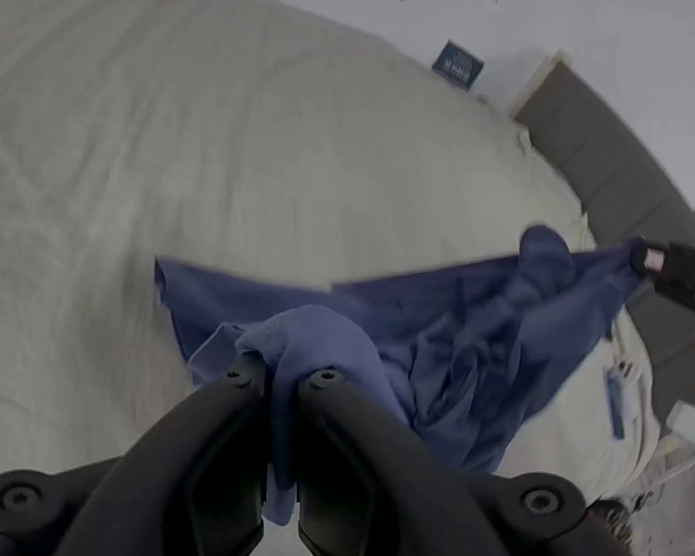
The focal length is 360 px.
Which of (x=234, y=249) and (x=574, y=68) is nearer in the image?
(x=234, y=249)

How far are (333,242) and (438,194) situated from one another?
253mm

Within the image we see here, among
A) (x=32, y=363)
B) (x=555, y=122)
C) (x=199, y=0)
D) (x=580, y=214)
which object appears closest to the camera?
(x=32, y=363)

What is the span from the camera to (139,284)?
0.251 meters

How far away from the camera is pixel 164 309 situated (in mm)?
256

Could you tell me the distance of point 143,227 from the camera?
0.273m

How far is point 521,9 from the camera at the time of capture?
895mm

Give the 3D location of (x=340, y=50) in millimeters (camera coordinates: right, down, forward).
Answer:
(0, -515, 710)

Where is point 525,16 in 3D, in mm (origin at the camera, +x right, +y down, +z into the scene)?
(662, -832, 915)

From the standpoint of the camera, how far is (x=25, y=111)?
234 mm

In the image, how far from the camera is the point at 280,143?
0.419 metres

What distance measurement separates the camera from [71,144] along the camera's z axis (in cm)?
25.6

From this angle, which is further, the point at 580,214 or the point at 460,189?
the point at 580,214

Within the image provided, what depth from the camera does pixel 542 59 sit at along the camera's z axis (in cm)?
105.4

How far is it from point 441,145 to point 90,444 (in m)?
0.710

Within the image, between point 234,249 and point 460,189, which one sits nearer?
point 234,249

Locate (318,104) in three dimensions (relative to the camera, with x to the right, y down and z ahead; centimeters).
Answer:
(-3.9, -27.2, 51.6)

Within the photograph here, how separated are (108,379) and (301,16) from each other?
0.928 metres

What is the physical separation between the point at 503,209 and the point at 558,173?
17.79 inches

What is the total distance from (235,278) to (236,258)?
0.031m

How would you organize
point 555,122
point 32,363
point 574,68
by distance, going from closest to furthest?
1. point 32,363
2. point 555,122
3. point 574,68

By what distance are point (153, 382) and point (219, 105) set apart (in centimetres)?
34.2

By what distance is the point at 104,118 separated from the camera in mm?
290
